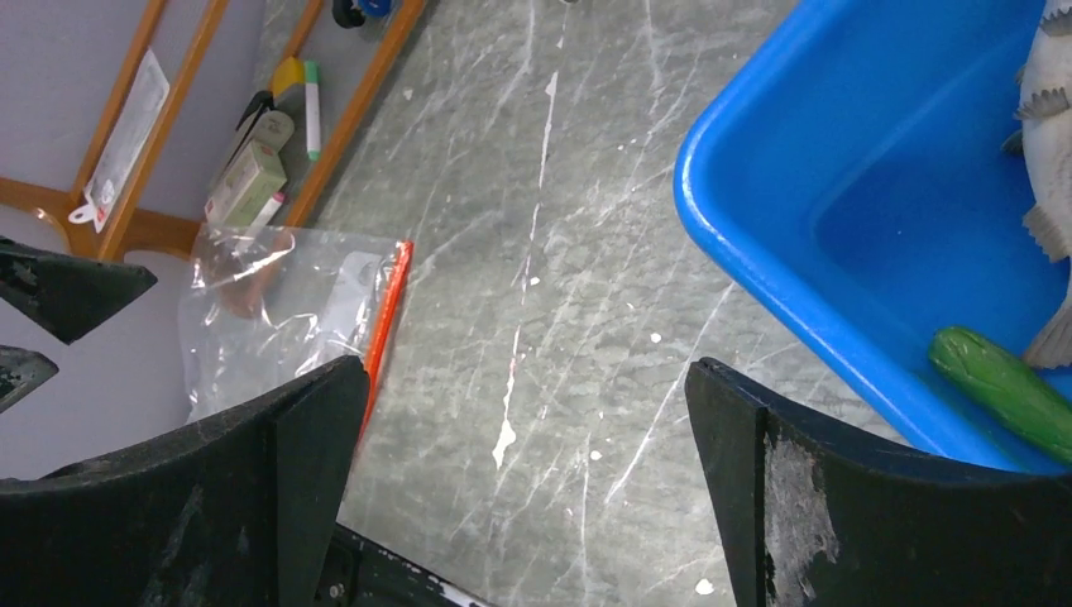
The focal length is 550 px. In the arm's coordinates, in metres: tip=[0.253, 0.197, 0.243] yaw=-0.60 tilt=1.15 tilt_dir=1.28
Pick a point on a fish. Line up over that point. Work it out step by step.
Fish: pixel (1043, 76)
Where the gripper would land: (745, 388)
Offset right in the image ≈ 0.152 m
Offset up in the image ≈ 0.138 m
Image right, in the arm's axes = (cos(yaw), sin(yaw)) = (cos(-0.60), sin(-0.60)) = (0.825, -0.565)
Image up, in the arm's axes = (-sin(yaw), cos(yaw)) = (0.565, 0.825)
Move = offset right × image right + offset up × image up = 0.152 × (0.825, -0.565) + 0.138 × (0.565, 0.825) = (0.203, 0.028) m
New position = tip + move = (0.253, 0.197) + (0.203, 0.028) = (0.456, 0.225) m
Length of the move = √(0.203² + 0.028²) = 0.205 m
Lined up to begin with (within 0.02 m)? 0.205 ≥ 0.02, so no
